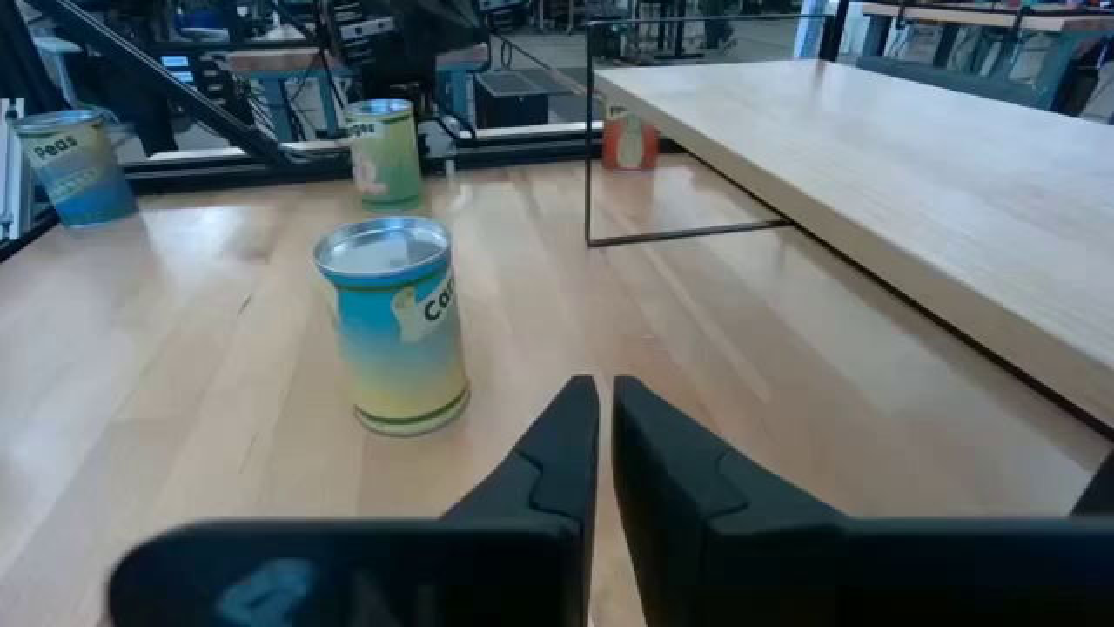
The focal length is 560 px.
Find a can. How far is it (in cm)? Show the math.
Location: (385, 258)
Endpoints: (374, 220), (427, 430)
Span in pixels = √((427 - 374)² + (430 - 220)²) = 217 px
Actual span ≈ 11.7 cm
Depth = focal length × actual span / span in pixels = 560 × 11.7 / 217 = 30.2 cm
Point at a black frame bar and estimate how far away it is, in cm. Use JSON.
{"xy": [644, 237], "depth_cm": 51.5}
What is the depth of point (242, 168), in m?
0.655
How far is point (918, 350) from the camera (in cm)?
36.2
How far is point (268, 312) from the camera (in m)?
0.415
